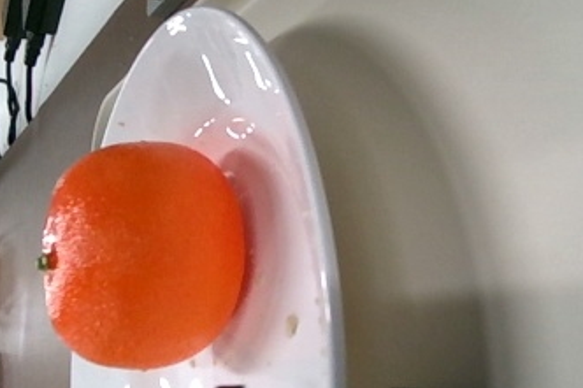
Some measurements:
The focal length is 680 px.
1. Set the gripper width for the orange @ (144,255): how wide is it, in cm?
Roughly 6.2 centimetres.
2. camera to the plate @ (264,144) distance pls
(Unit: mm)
Roughly 213 millimetres.
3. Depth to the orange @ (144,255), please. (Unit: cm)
Roughly 19.5 centimetres.
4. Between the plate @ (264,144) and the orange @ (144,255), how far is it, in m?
Roughly 0.049 metres.
